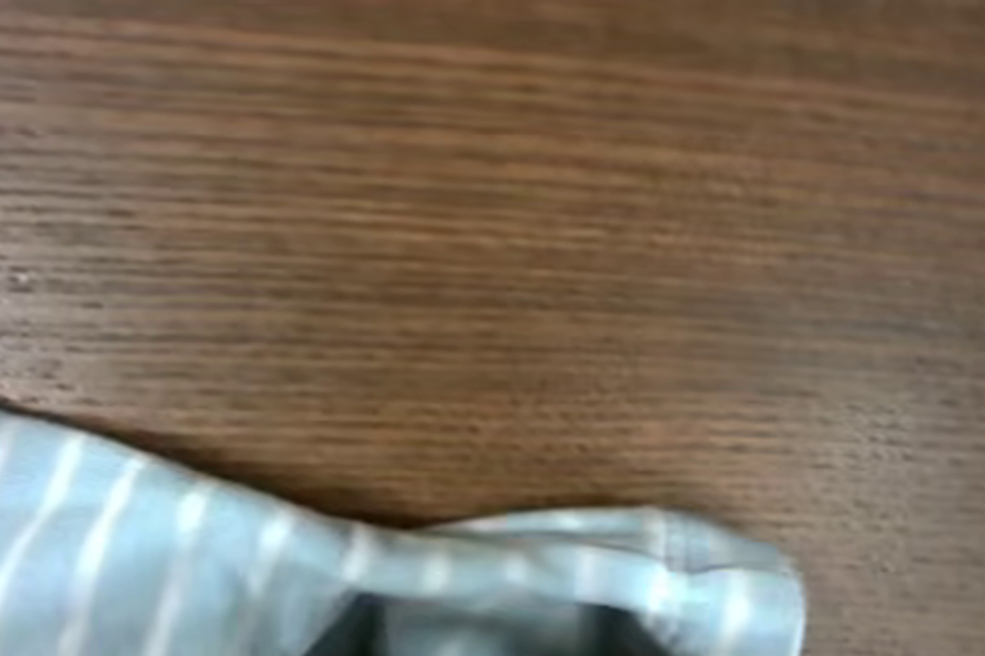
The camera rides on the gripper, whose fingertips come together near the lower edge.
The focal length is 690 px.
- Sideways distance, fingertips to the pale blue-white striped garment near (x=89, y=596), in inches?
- Left 2.1 inches
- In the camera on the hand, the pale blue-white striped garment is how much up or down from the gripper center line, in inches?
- Up 0.3 inches
